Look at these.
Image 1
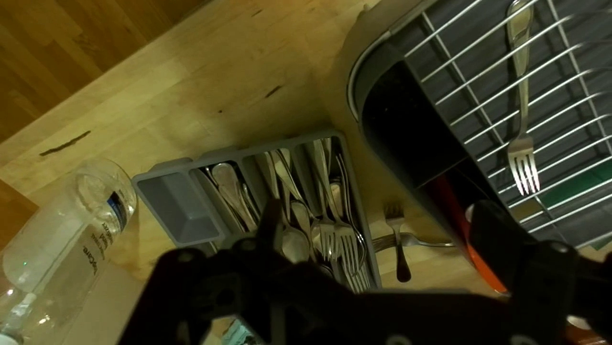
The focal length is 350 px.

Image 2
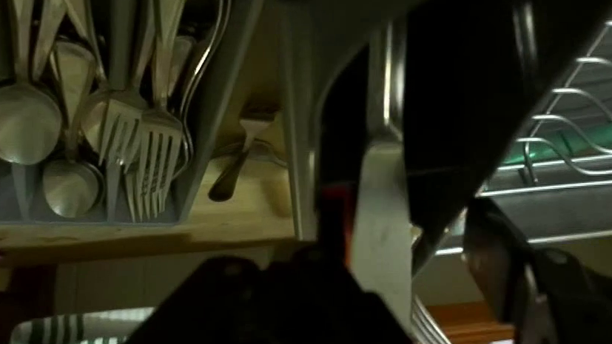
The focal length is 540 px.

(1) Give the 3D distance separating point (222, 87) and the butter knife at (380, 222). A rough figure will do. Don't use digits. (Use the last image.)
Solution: Sixteen centimetres
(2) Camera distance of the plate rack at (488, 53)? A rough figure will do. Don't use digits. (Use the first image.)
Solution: Thirty-two centimetres
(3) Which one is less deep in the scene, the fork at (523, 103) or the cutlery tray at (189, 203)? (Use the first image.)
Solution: The fork
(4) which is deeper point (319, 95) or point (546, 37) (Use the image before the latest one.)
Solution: Point (319, 95)
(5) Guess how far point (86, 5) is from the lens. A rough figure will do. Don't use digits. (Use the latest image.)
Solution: Twenty-seven centimetres
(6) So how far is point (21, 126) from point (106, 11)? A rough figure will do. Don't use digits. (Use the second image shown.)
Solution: Ten centimetres
